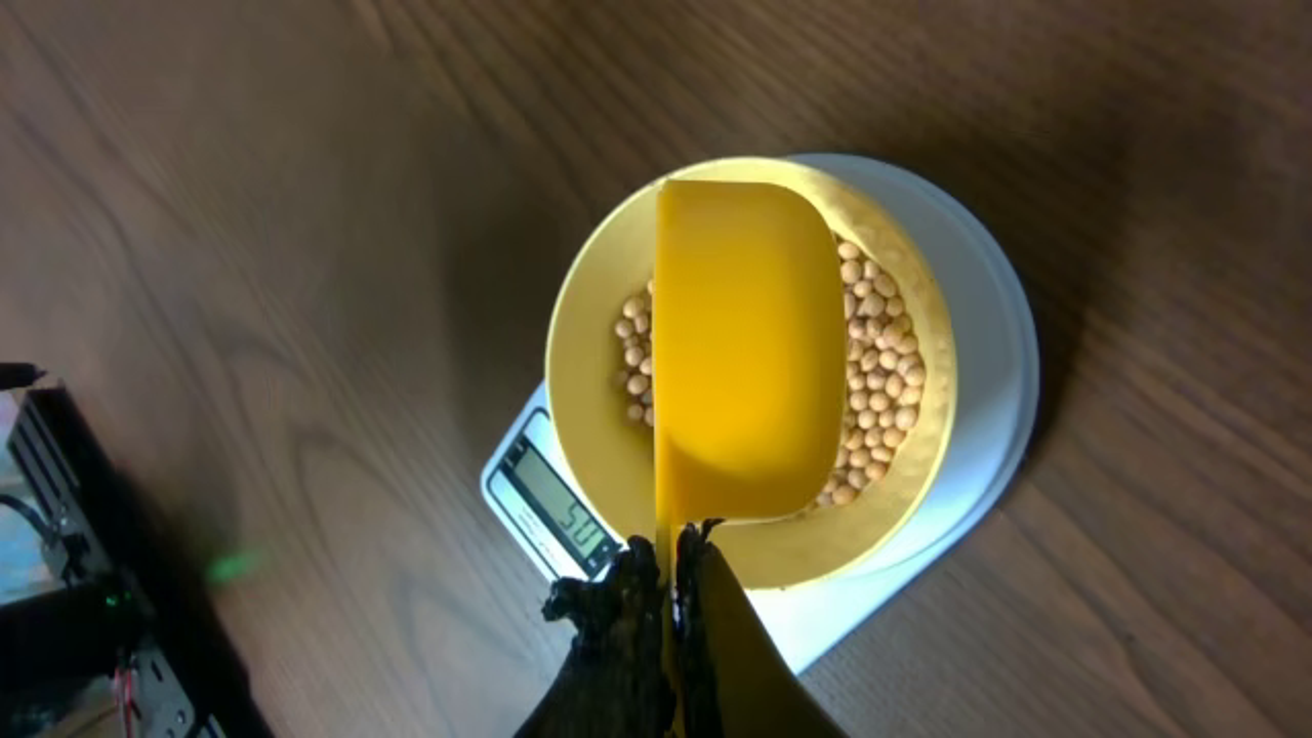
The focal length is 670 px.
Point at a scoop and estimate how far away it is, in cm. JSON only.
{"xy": [749, 329], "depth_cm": 10.1}
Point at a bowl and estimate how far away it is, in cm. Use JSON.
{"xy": [800, 550], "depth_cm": 19.1}
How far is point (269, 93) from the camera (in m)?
0.395
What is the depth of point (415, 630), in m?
0.353
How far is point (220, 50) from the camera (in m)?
0.416
